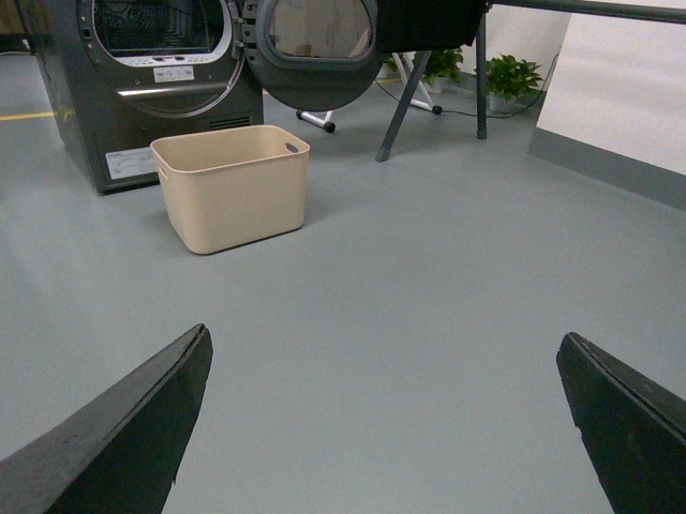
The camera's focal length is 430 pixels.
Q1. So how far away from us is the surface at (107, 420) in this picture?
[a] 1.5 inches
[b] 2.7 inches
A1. b

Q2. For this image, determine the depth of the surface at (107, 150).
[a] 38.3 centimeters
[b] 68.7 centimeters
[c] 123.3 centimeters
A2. c

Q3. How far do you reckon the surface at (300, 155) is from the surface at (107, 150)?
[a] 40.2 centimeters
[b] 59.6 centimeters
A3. b

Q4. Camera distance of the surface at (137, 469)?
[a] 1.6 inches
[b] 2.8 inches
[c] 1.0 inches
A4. b

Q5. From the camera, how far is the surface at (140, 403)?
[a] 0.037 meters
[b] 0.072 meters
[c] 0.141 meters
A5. b

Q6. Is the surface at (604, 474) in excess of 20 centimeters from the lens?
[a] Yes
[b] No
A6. b

